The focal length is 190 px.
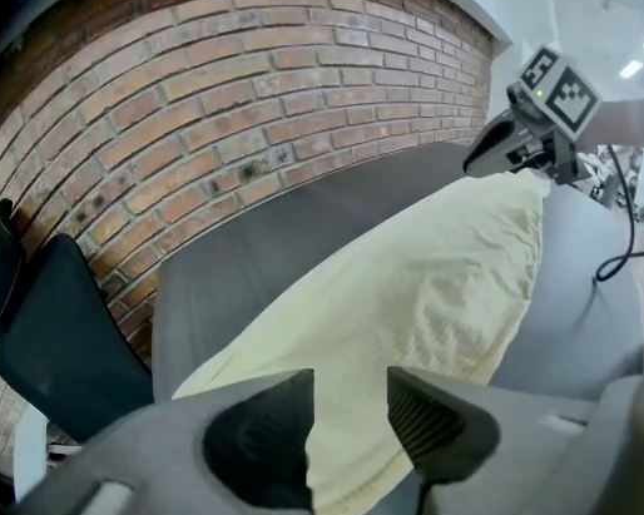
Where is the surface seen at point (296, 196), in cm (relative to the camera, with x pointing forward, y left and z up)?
(48.2, 6.7, 15.7)

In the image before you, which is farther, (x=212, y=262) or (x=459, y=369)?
(x=212, y=262)

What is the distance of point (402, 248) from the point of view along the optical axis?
254 millimetres

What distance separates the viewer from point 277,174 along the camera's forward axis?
0.49 m

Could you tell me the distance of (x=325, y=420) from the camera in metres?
0.12

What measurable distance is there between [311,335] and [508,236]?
34.2 centimetres

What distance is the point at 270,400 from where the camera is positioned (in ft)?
0.24

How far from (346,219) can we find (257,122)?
1.066 feet

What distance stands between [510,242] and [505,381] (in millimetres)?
225

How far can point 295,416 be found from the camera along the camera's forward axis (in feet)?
0.29

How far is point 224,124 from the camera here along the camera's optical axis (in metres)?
0.37

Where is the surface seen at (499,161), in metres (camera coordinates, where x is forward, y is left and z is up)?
(0.159, -0.206, 0.125)

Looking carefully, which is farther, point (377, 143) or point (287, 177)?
point (377, 143)

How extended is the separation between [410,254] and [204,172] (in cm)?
46.4

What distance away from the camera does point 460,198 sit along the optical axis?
33.1 cm

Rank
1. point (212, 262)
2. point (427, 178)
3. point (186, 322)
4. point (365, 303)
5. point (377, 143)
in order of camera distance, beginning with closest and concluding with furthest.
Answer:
point (365, 303), point (186, 322), point (212, 262), point (427, 178), point (377, 143)

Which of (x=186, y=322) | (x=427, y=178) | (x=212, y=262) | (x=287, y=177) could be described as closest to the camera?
(x=186, y=322)

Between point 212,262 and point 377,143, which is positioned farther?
point 377,143

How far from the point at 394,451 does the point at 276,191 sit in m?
0.56

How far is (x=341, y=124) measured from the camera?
1.647ft

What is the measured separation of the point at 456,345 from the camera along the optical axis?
0.463 feet

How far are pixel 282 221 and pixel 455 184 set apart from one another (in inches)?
16.29

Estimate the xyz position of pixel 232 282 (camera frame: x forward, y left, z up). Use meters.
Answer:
(0.294, 0.144, -0.038)
